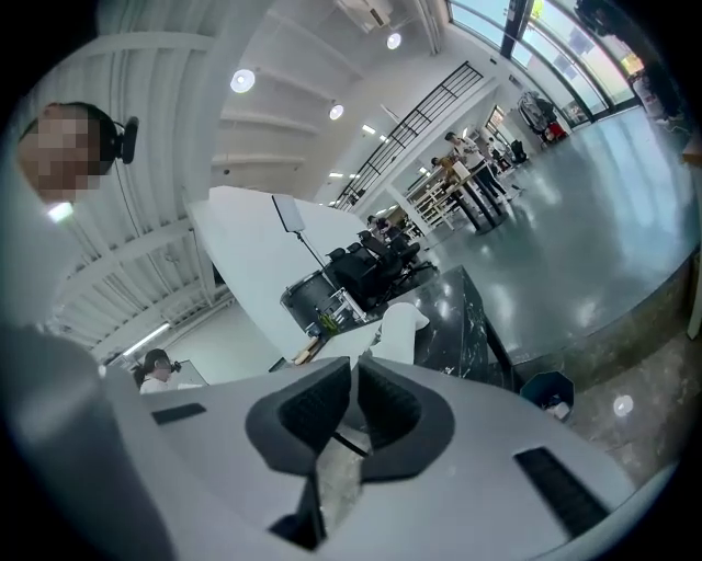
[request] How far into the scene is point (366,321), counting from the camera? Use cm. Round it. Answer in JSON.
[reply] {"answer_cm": 75}
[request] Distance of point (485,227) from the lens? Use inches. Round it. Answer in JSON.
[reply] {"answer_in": 81}
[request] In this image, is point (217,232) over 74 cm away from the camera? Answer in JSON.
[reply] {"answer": true}
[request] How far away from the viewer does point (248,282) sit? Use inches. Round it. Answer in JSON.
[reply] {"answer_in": 62}
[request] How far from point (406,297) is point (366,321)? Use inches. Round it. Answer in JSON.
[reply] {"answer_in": 9}
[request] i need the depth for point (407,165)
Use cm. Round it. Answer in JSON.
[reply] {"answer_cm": 506}
